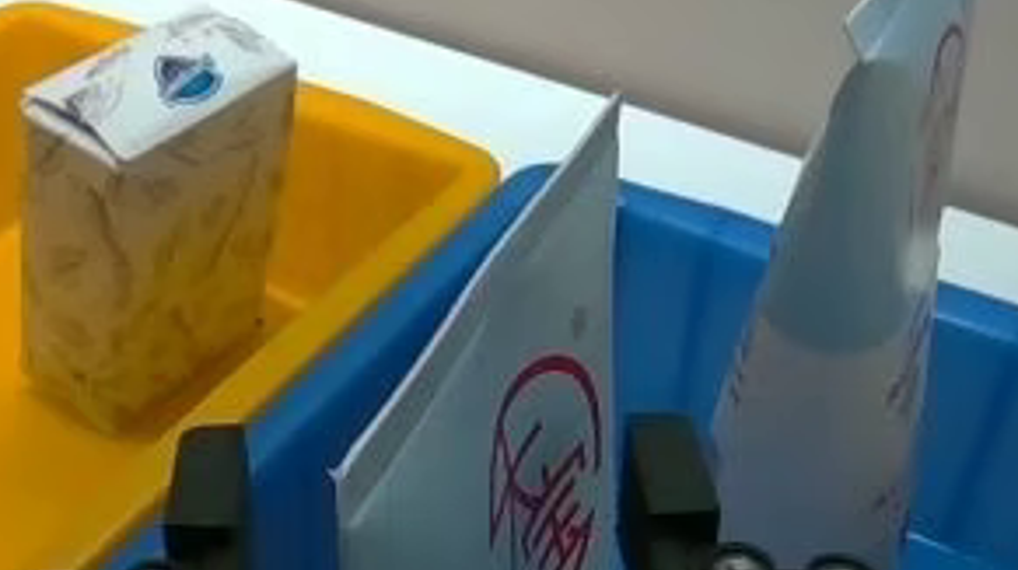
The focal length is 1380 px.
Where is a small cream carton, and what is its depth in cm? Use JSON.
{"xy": [155, 141], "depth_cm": 29.1}
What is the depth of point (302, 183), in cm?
37.7
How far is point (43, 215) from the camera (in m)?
0.308
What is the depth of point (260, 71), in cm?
31.0
